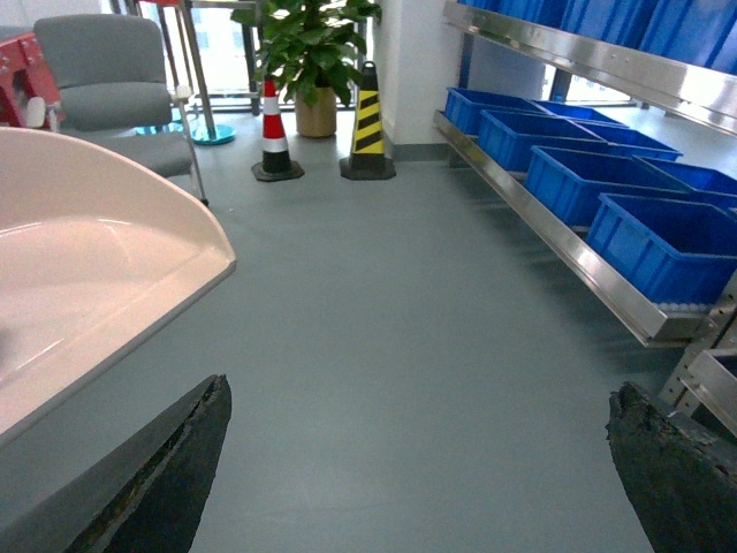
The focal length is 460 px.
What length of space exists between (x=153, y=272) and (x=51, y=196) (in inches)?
3.33

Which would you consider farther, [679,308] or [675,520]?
[679,308]

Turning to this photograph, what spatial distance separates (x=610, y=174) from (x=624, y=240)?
677 millimetres

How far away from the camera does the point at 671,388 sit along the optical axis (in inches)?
54.46

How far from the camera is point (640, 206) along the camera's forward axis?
153.2 cm

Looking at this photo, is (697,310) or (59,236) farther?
(697,310)

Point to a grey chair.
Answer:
(105, 81)

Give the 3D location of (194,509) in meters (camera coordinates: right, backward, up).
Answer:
(-0.034, -0.086, -0.042)

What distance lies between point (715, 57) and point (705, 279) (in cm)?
56.3

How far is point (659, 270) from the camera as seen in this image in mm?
1258

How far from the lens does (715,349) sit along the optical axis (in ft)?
4.025

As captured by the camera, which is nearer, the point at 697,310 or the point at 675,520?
the point at 675,520

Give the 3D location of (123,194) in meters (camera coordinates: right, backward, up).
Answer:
(-0.156, -0.284, 0.057)

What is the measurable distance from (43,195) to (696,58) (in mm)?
1332

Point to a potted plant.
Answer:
[312, 47]

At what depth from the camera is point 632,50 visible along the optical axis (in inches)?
48.49

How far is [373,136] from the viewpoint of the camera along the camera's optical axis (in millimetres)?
2759

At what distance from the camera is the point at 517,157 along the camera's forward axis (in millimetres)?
1994

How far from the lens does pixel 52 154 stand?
0.275 metres
